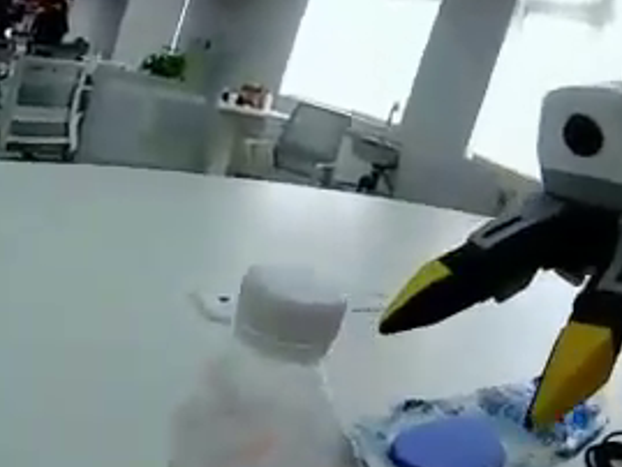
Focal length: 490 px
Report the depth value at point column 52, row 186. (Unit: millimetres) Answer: 747 millimetres
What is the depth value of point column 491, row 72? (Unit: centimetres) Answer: 291.7 centimetres
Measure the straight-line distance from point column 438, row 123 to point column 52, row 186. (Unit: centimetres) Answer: 288.9 centimetres
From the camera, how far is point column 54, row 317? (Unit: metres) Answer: 0.394 metres
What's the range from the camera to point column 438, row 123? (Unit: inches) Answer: 127.4 inches
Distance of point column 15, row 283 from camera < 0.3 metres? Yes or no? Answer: no
